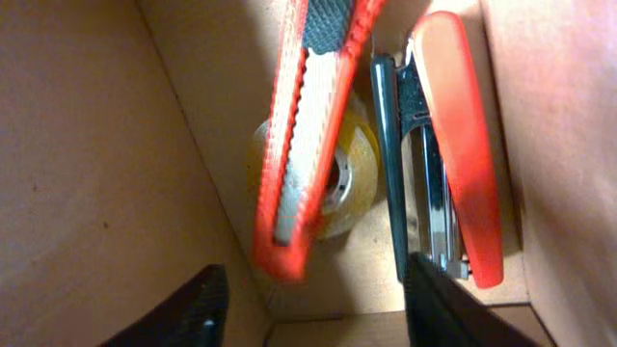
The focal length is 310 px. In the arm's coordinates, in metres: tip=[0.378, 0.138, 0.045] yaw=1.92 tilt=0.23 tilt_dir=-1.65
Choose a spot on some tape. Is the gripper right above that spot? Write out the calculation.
Tape: at (352, 183)
Spot straight below the gripper: (323, 230)
Offset right in the picture ≈ 0.011 m
Offset up in the picture ≈ 0.021 m
Picture right, in the arm's axes = (cos(yaw), sin(yaw)) = (cos(1.92), sin(1.92)) = (-0.342, 0.940)
Picture up, in the arm's axes = (-sin(yaw), cos(yaw)) = (-0.940, -0.342)
Move = offset right × picture right + offset up × picture up = 0.011 × (-0.342, 0.940) + 0.021 × (-0.940, -0.342) = (-0.024, 0.003) m
Target = tip + move = (0.378, 0.138) + (-0.024, 0.003) = (0.354, 0.141) m
Distance to move = √((-0.024)² + 0.003²) = 0.024 m
Lined up (within 0.02 m)? 0.024 ≥ 0.02, so no
